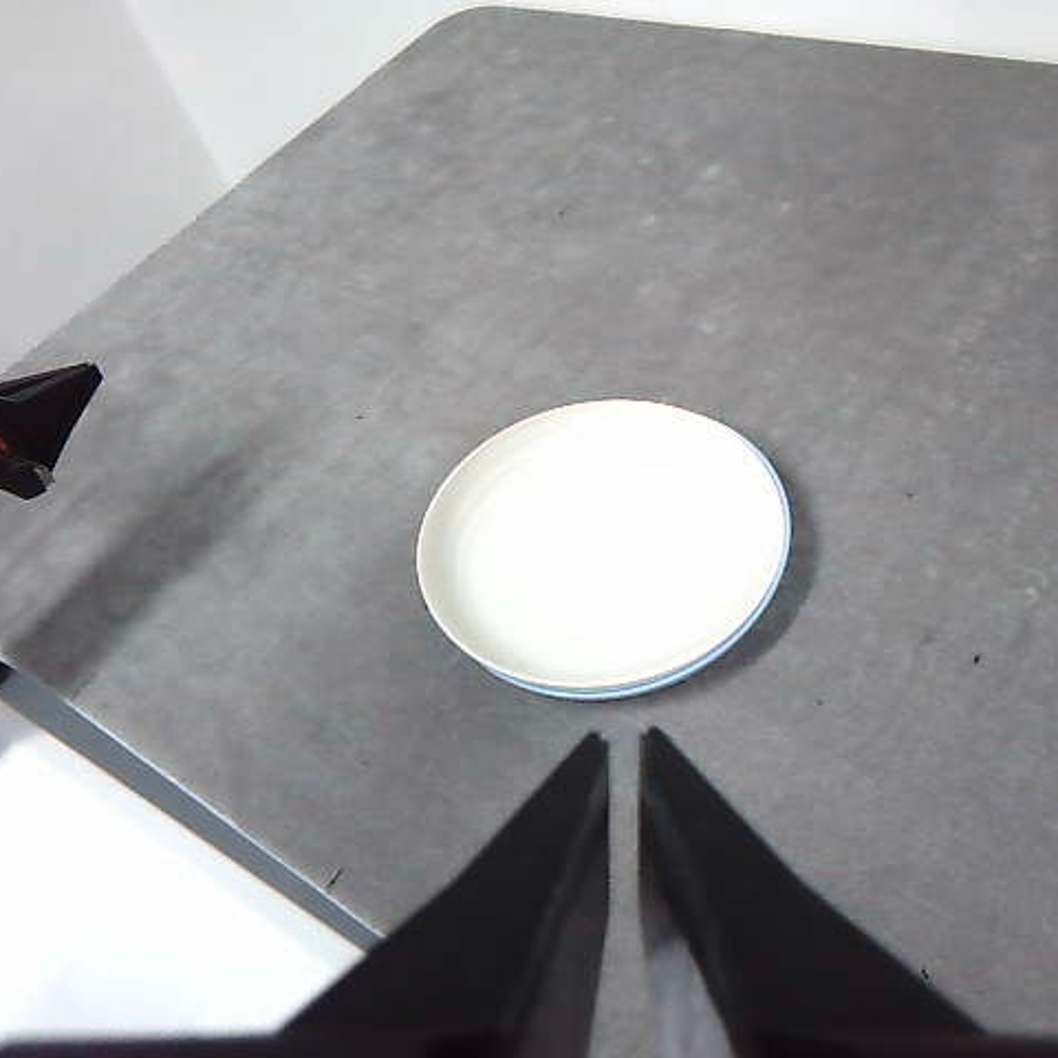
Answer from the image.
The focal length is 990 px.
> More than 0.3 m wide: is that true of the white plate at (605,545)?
nope
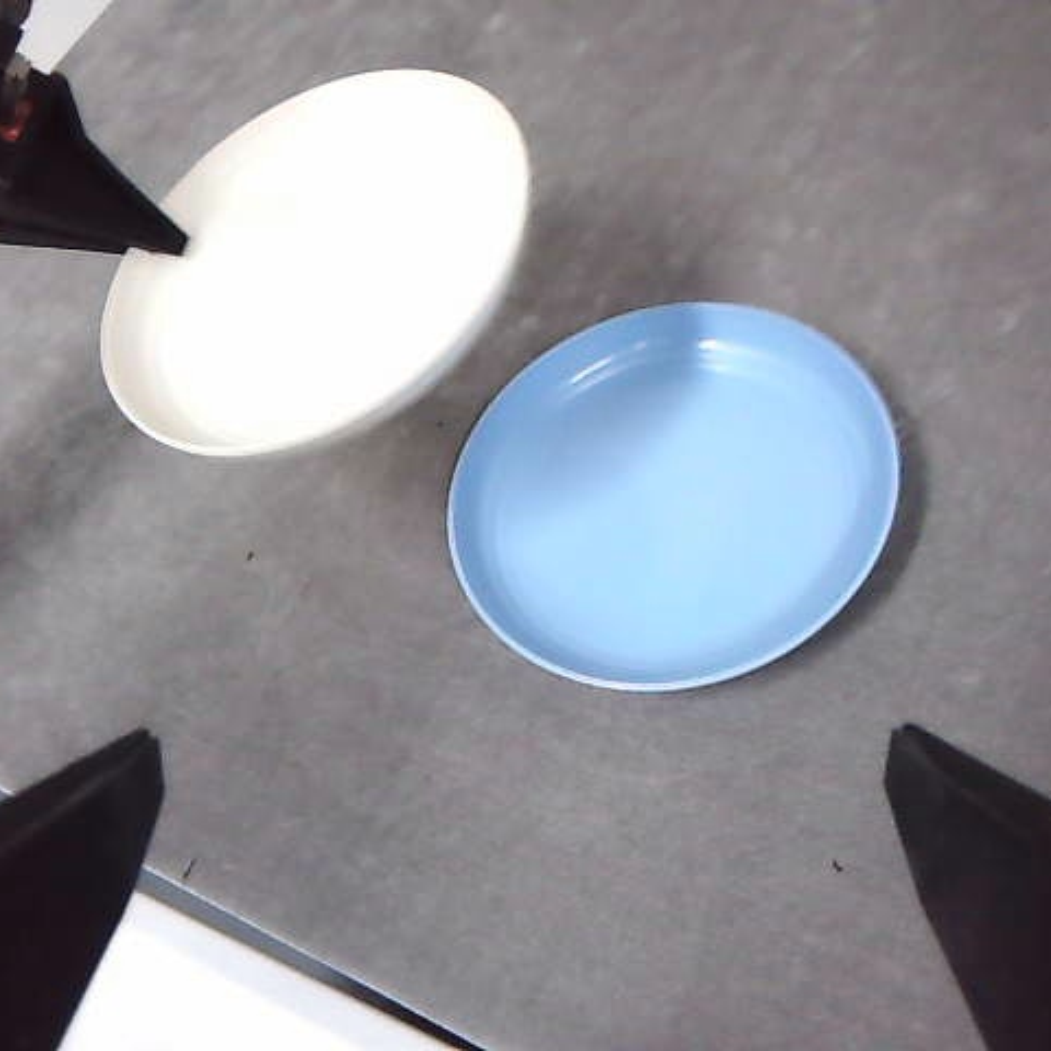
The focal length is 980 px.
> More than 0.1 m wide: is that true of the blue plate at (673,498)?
yep
